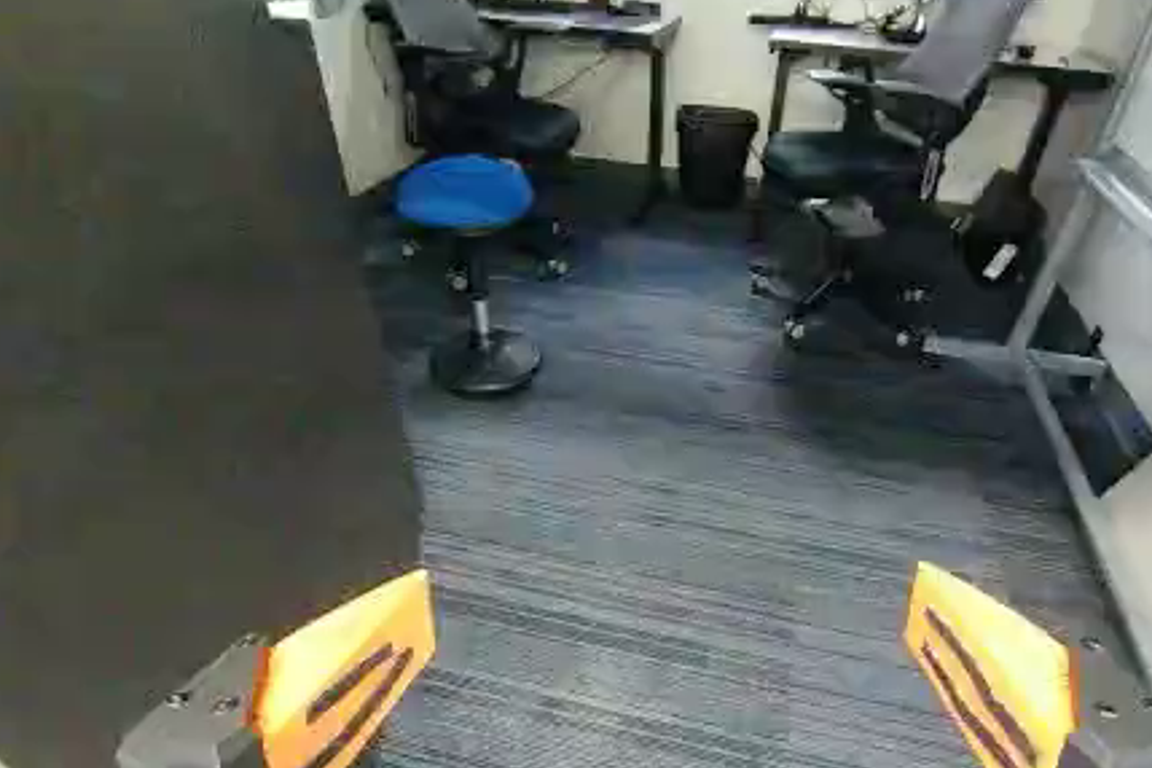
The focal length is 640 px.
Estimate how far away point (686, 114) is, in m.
2.914
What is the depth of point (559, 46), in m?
3.025
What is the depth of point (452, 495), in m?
1.491
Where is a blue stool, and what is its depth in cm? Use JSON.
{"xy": [468, 197], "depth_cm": 148.9}
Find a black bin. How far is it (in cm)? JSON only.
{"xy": [712, 135], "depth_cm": 286.7}
